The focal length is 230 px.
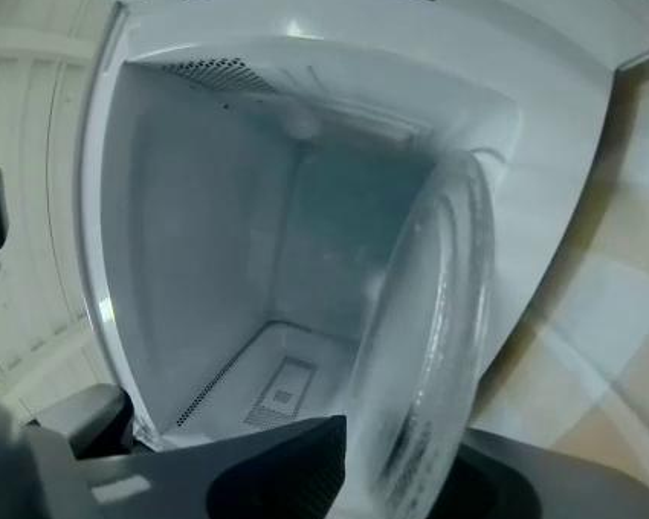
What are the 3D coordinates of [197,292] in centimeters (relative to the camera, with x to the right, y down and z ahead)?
(-13.3, 3.0, 23.6)

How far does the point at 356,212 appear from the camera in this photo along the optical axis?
0.322 metres

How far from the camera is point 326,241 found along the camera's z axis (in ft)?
1.136

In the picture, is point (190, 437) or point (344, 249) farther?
point (344, 249)

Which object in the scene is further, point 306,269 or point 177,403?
point 306,269

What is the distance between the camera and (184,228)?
0.673 ft

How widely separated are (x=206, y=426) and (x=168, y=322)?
0.108m

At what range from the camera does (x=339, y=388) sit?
0.944ft

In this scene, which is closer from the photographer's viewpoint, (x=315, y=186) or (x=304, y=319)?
(x=315, y=186)

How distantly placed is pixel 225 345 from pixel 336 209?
234 mm

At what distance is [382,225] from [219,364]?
11.06 inches

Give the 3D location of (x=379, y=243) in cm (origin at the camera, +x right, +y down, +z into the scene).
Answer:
(7.6, -2.4, 32.4)

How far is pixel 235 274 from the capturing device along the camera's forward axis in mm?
302

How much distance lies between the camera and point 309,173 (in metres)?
0.326

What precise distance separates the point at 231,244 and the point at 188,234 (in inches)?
2.76

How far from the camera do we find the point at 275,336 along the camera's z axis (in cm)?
37.0

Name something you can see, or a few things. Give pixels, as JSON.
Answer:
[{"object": "turntable plate", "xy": [425, 318]}]

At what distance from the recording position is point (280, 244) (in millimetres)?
361
